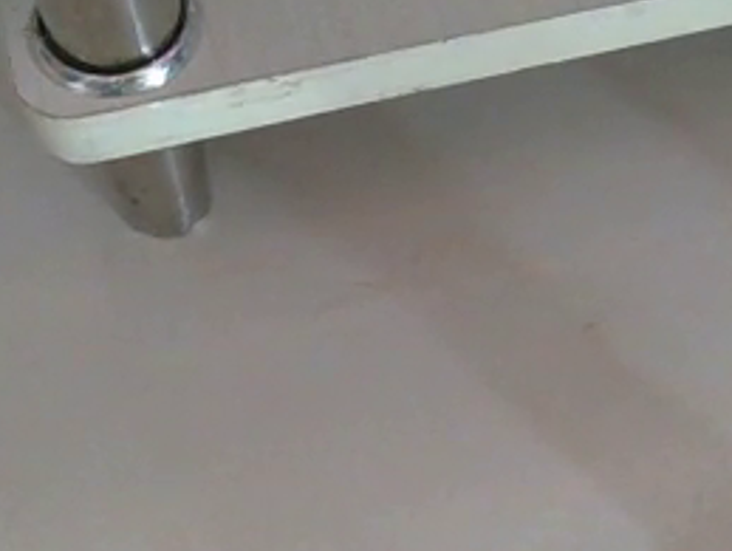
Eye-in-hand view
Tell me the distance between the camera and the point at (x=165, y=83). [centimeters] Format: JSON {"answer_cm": 20.0}
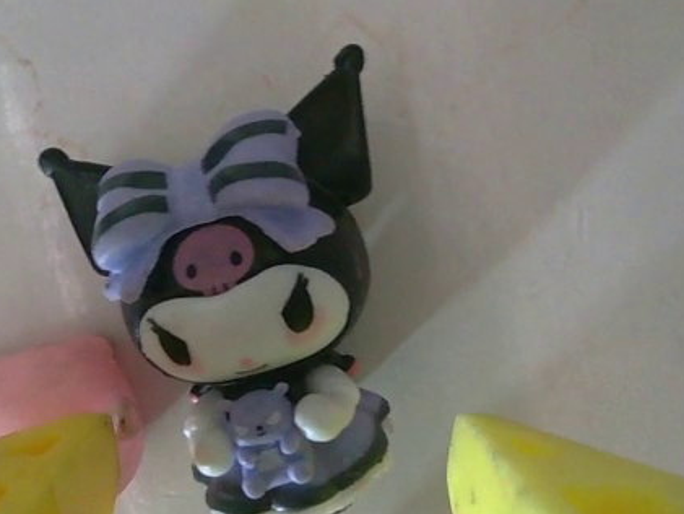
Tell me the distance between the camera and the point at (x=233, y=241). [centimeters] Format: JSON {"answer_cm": 8.4}
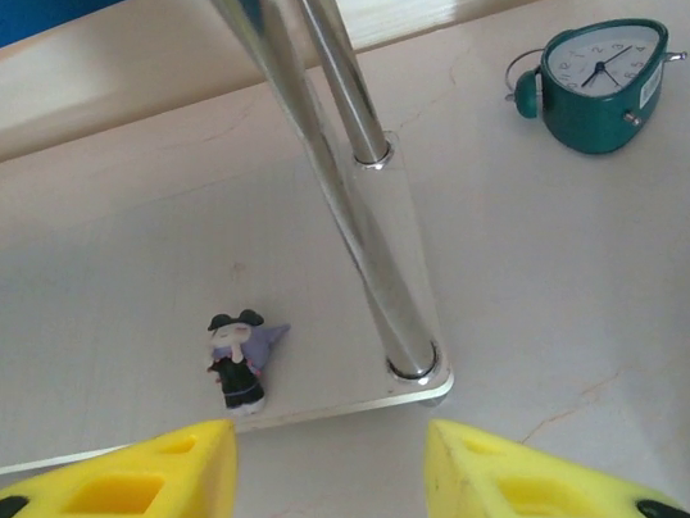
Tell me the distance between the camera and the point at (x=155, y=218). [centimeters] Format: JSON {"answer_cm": 40.6}
